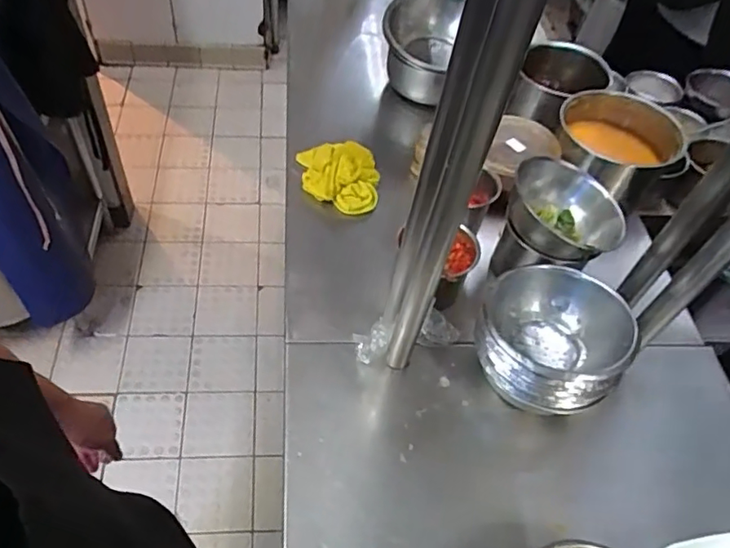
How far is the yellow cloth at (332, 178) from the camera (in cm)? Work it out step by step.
Edges: (300, 178), (379, 178)
Real span: about 13.1 cm
Apparent span = 379 - 300 = 79 px
Focal length: about 550 px
Distance = focal length * real span / apparent span = 550 * 13.1 / 79 = 91.2 cm
